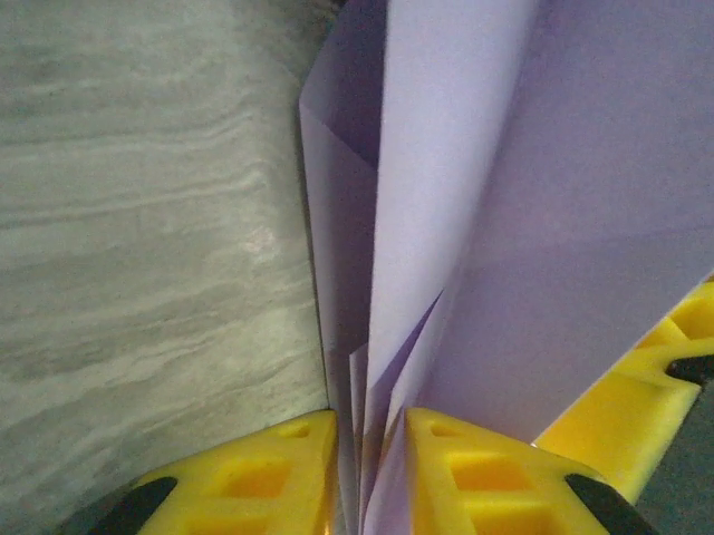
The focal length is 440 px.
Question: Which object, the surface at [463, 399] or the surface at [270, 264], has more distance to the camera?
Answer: The surface at [463, 399]

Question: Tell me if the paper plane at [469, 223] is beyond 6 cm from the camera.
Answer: Yes

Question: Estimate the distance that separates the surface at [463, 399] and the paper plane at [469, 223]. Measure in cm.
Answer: 3.7 cm

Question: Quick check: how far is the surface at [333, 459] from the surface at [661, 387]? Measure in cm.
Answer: 5.7 cm

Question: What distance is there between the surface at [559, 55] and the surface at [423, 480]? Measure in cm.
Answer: 6.5 cm

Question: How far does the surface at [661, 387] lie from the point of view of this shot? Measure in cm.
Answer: 6.9 cm

